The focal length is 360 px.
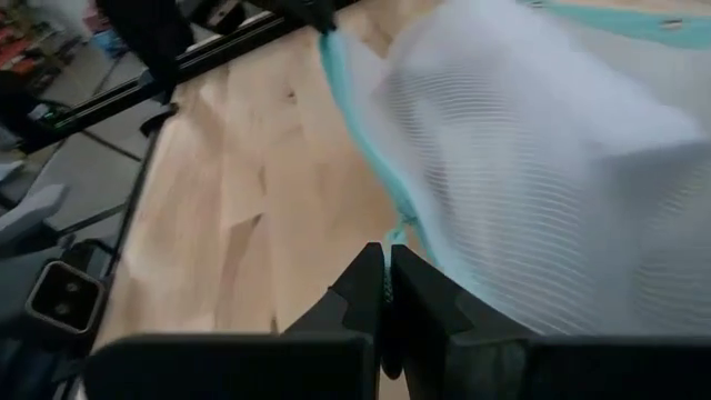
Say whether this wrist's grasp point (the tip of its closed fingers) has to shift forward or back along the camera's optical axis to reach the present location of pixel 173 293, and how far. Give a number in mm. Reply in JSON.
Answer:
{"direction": "forward", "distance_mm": 153}

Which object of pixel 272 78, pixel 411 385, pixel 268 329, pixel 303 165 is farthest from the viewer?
pixel 272 78

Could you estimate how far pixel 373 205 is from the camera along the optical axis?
0.25m

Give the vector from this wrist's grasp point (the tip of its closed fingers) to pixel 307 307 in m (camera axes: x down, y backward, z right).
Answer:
(0.045, -0.107, -0.038)

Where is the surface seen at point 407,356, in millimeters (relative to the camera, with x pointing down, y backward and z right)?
(36, -83, 13)

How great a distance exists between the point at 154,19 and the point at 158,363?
636 millimetres

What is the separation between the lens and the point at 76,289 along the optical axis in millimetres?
257

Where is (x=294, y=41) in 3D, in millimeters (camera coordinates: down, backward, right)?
(-234, -529, -86)

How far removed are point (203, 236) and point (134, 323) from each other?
79 millimetres

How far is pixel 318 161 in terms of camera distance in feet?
1.02

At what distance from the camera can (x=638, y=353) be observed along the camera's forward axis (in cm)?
3.4

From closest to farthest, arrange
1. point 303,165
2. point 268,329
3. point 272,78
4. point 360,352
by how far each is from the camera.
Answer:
point 360,352, point 268,329, point 303,165, point 272,78

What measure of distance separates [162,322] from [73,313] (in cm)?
6.2

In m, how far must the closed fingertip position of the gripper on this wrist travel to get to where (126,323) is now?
0.24

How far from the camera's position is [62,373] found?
0.24m

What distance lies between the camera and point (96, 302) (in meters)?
0.27

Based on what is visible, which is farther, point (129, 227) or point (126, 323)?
point (129, 227)

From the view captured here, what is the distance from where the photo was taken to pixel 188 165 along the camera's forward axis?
1.274ft

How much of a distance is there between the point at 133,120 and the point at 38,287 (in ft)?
1.28

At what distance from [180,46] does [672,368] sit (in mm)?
684

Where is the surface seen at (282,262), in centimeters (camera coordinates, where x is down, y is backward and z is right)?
(4.2, -24.6, -4.8)

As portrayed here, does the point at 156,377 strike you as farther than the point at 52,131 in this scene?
No

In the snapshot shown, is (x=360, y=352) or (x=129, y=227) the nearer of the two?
(x=360, y=352)

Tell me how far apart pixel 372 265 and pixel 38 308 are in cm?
25.4

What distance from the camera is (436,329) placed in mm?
64

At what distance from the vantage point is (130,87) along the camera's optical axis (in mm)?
597

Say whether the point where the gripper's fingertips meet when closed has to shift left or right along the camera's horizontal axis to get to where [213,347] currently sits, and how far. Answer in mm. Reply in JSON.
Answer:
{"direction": "left", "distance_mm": 24}
